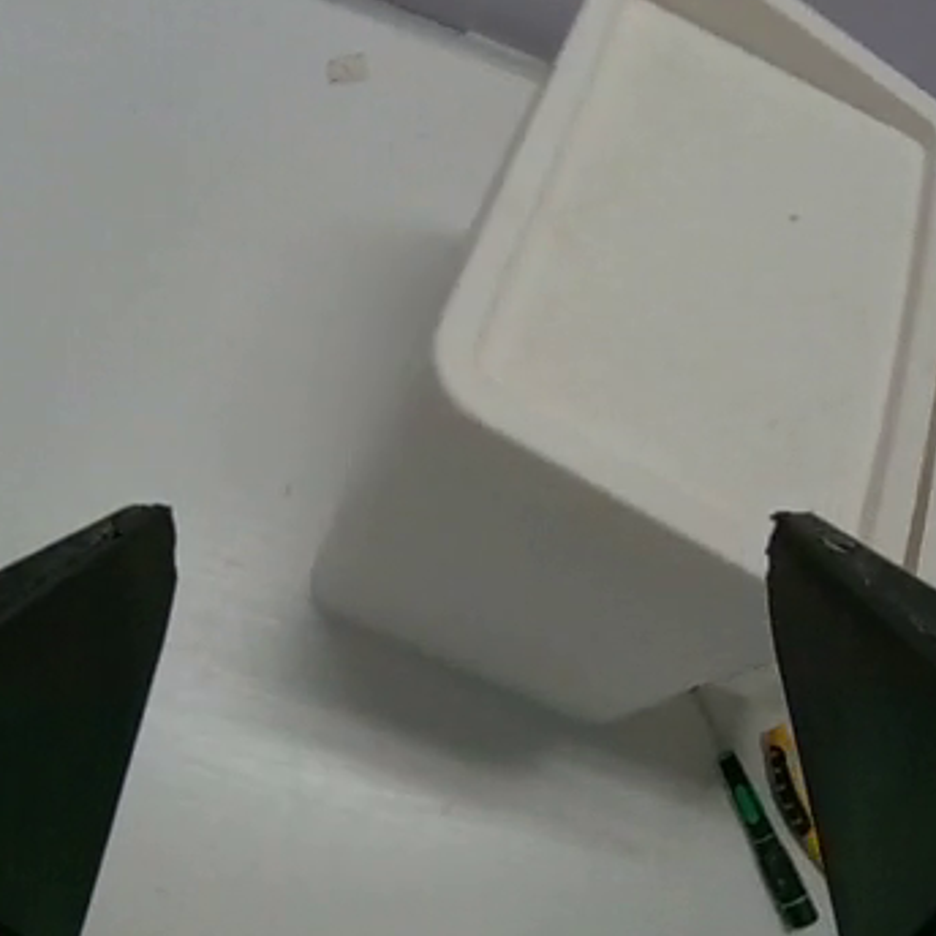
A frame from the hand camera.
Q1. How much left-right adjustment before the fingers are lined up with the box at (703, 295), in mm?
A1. Maybe 84 millimetres to the right.

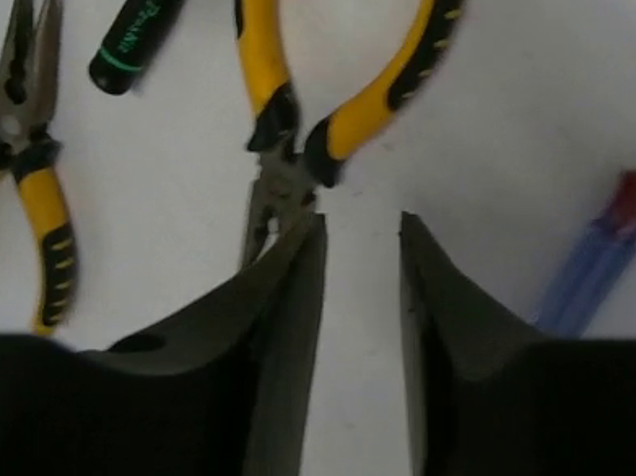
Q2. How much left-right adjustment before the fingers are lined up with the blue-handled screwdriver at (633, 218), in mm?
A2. Maybe 80 millimetres to the right.

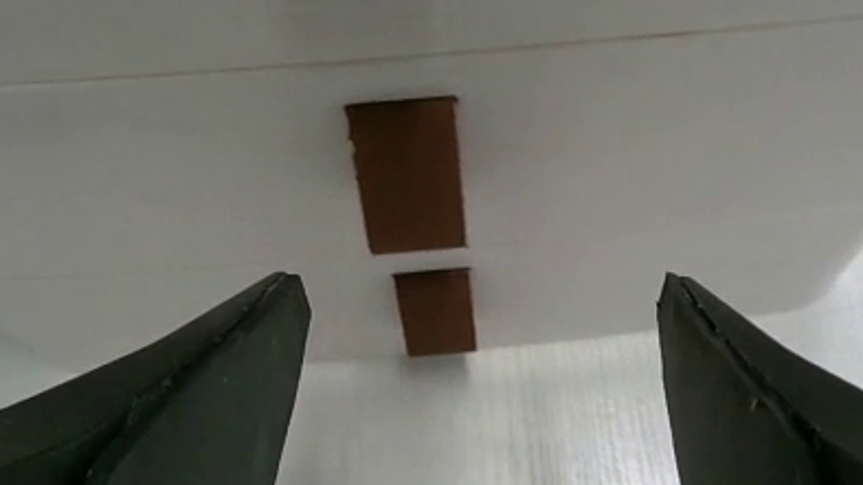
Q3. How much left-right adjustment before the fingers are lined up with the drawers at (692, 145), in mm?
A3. Maybe 44 millimetres to the right.

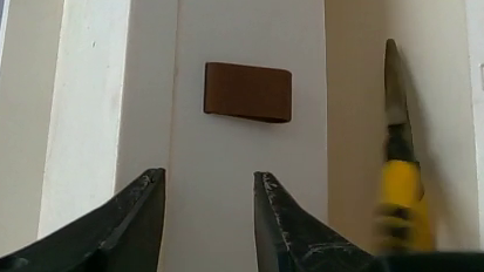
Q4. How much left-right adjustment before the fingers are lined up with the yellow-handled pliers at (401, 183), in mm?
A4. Maybe 91 millimetres to the right.

